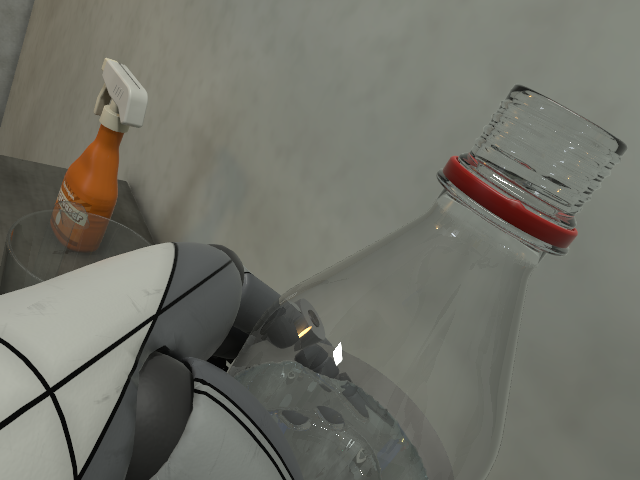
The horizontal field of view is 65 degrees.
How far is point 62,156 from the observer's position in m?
1.20

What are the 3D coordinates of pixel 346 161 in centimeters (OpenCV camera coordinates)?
(2.4, -7.2, 46.2)

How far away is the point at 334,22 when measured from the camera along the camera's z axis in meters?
0.50

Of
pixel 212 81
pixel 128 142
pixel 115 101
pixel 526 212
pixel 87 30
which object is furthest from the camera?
pixel 87 30

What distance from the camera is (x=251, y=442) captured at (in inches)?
3.34

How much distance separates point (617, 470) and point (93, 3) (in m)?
1.33

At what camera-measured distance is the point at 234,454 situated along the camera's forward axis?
0.268ft

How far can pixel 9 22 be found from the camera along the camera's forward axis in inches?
69.16

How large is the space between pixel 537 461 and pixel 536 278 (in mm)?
110

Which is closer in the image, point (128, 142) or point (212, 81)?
point (212, 81)

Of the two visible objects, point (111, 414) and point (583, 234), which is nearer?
point (111, 414)

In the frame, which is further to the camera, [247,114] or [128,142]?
[128,142]

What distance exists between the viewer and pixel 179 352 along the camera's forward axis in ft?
0.30

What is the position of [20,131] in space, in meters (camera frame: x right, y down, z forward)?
(-0.972, -0.352, 1.630)

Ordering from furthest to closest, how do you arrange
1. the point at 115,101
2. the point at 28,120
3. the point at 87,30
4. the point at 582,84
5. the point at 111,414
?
the point at 28,120, the point at 87,30, the point at 115,101, the point at 582,84, the point at 111,414

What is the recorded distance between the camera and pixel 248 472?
8.2 cm

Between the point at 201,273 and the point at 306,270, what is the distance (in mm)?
371

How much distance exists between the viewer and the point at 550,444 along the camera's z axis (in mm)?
298

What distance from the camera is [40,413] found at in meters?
0.06

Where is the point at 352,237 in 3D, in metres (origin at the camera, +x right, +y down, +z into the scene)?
(0.029, -0.002, 0.443)

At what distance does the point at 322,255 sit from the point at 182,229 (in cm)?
29.1

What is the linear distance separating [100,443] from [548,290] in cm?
29.8

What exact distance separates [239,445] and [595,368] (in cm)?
26.7
